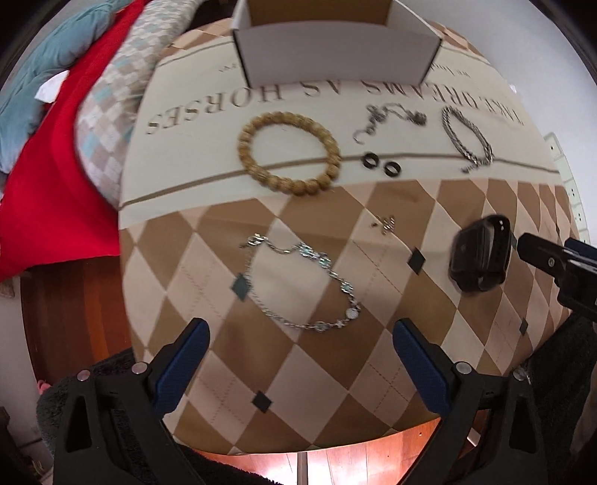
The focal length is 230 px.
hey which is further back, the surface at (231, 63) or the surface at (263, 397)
surface at (231, 63)

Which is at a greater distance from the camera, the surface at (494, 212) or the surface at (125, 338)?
surface at (125, 338)

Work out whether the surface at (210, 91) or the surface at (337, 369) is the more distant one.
surface at (210, 91)

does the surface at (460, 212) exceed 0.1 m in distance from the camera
Yep.

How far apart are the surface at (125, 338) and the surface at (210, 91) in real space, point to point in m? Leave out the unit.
0.806

